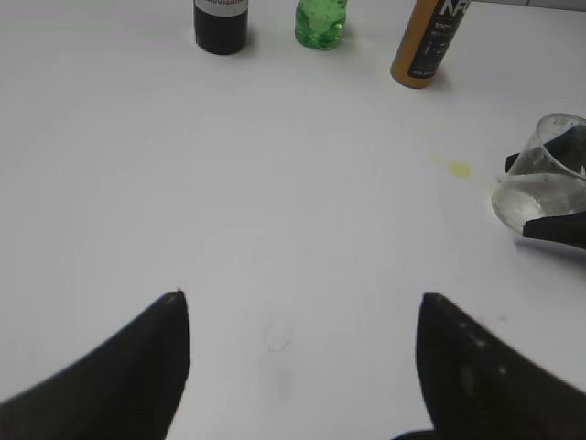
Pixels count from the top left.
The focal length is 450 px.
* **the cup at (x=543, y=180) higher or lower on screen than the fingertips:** Higher
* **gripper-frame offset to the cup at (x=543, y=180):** Right by 19 cm / down by 3 cm / forward by 24 cm
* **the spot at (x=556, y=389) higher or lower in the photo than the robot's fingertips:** Lower
